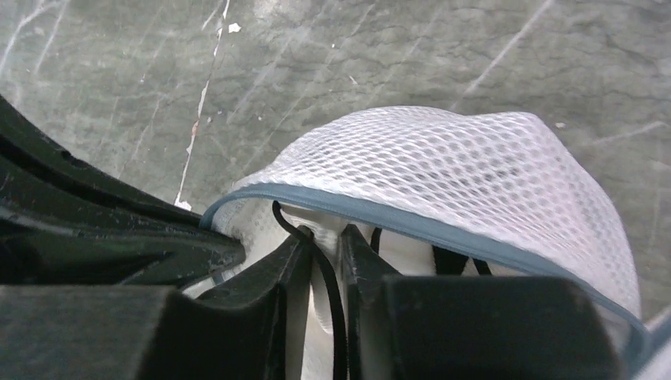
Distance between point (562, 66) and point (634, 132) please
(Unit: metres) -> 0.049
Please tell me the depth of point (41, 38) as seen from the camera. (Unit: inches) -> 9.9
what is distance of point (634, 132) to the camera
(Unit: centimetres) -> 17.6
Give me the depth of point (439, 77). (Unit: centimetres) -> 19.4
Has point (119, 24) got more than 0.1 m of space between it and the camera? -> yep
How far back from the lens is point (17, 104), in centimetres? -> 26.0
